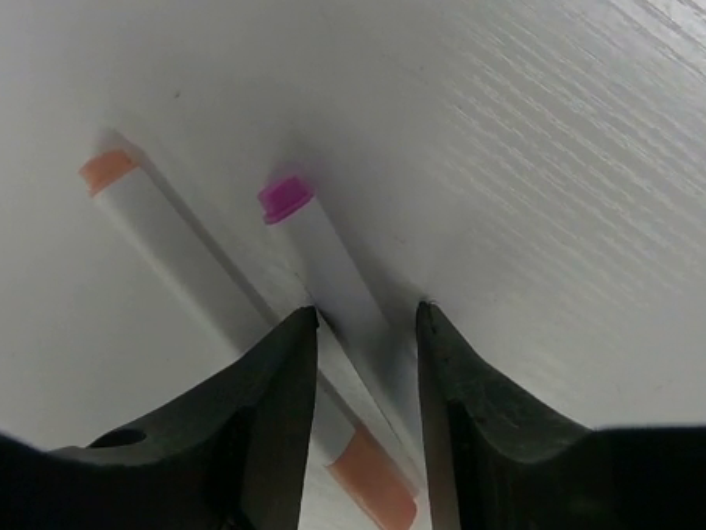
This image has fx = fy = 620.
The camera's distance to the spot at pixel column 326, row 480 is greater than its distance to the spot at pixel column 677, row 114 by 50 mm.
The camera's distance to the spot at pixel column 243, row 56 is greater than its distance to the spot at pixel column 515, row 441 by 61 mm.
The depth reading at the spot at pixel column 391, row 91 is 129 mm.
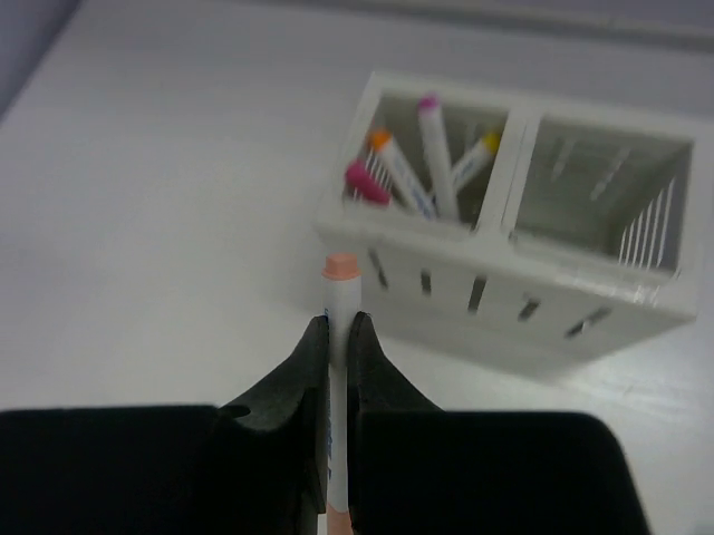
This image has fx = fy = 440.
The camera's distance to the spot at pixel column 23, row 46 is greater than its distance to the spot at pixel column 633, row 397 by 225 mm.
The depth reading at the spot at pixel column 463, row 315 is 307 mm.
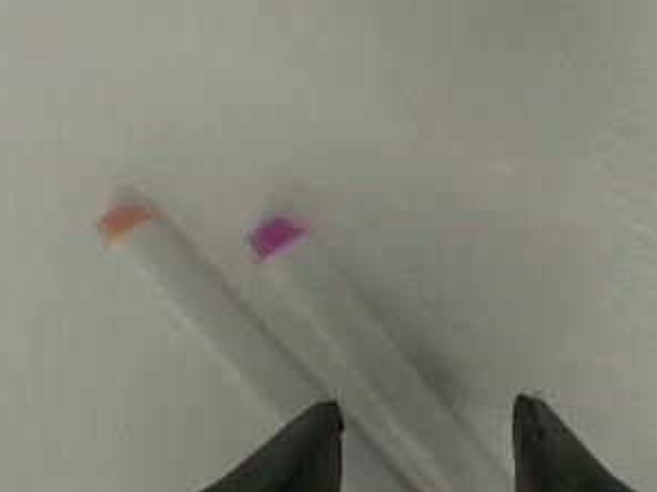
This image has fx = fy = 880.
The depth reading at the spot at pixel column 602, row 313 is 174 mm.
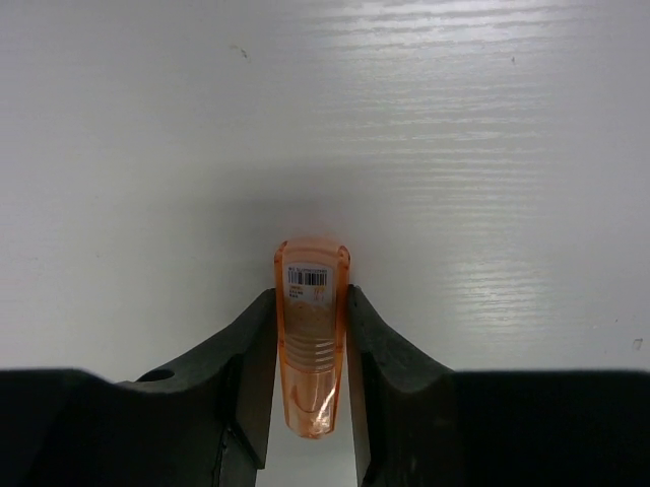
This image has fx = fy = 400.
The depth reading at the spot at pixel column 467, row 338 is 158 mm.
